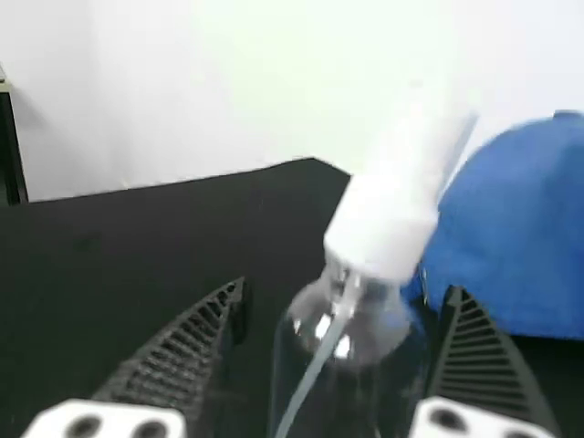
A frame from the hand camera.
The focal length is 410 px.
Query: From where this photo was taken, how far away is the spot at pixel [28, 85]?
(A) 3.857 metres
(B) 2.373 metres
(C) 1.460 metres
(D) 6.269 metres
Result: (C) 1.460 metres
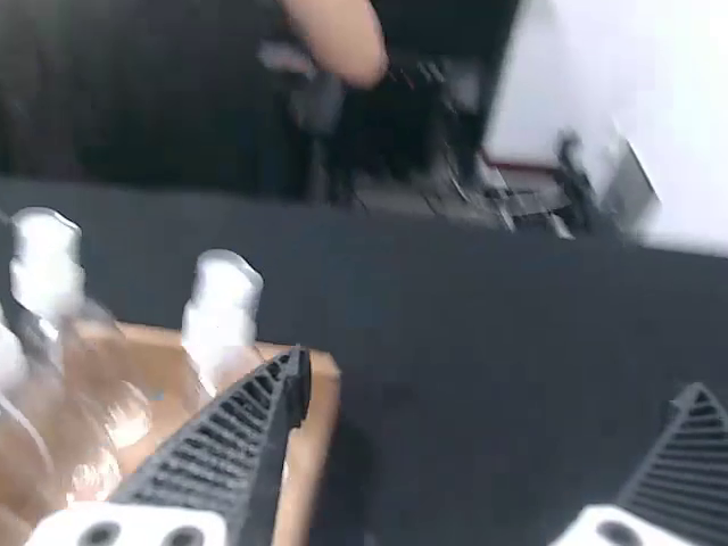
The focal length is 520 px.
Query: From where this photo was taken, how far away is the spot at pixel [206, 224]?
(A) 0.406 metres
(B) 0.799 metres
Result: (A) 0.406 metres
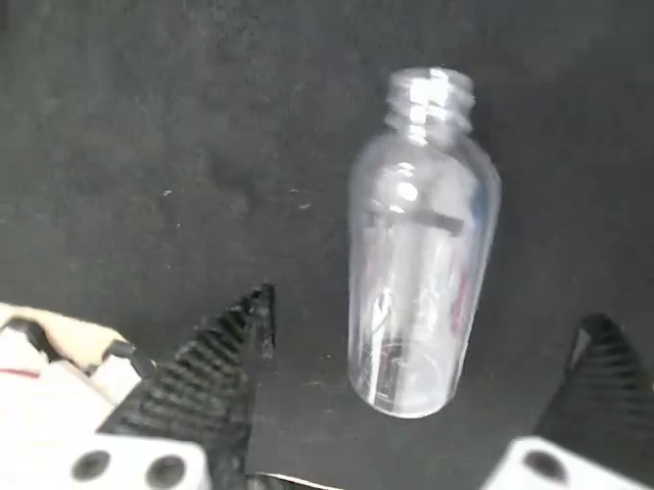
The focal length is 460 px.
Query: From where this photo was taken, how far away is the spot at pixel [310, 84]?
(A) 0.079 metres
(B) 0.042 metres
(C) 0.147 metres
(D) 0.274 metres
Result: (C) 0.147 metres
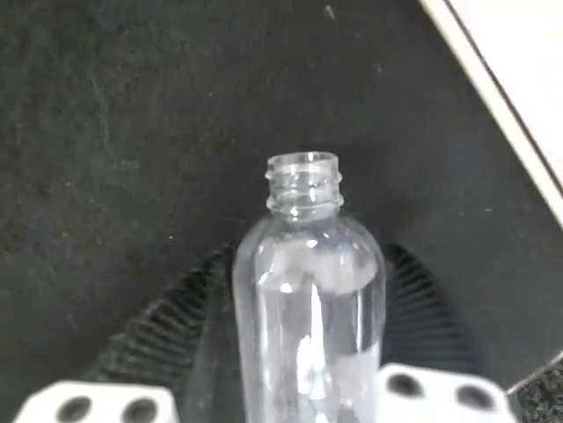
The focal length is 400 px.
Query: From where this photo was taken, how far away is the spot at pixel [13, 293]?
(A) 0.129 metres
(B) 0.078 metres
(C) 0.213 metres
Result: (A) 0.129 metres
